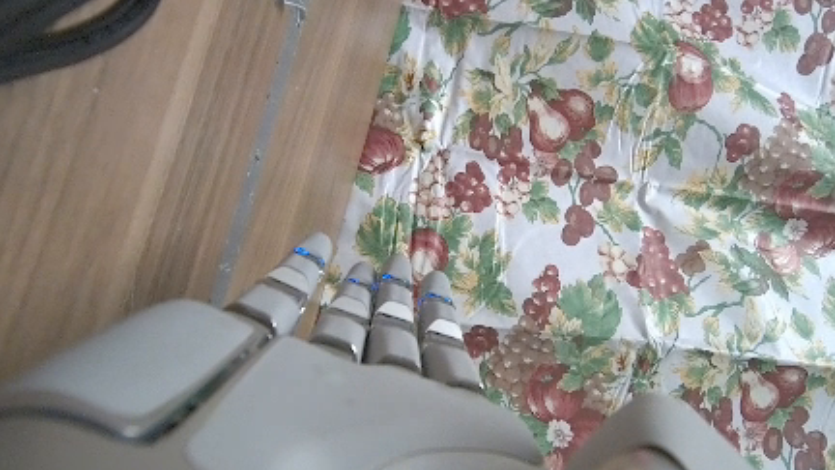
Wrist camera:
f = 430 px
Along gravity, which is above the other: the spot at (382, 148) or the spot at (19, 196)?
The one that's higher is the spot at (382, 148).
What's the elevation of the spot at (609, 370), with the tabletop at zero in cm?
Measured up from the tabletop, the spot at (609, 370) is at 34.1 centimetres.
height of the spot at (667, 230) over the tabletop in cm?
Relative to the tabletop, the height of the spot at (667, 230) is 39.0 centimetres.
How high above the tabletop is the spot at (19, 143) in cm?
Measured up from the tabletop, the spot at (19, 143) is at 0.0 centimetres.
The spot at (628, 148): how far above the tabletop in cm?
The spot at (628, 148) is 31.5 centimetres above the tabletop.
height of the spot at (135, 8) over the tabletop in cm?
The spot at (135, 8) is 2.7 centimetres above the tabletop.
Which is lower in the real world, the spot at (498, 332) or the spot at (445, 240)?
The one that's lower is the spot at (445, 240).
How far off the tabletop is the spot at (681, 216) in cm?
The spot at (681, 216) is 40.6 centimetres above the tabletop.
